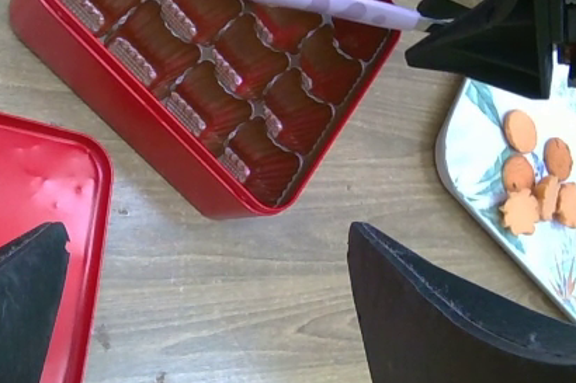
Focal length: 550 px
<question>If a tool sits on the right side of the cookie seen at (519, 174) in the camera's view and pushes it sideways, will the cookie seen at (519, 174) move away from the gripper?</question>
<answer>No.</answer>
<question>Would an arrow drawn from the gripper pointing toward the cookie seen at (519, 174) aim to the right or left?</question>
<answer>Right.</answer>
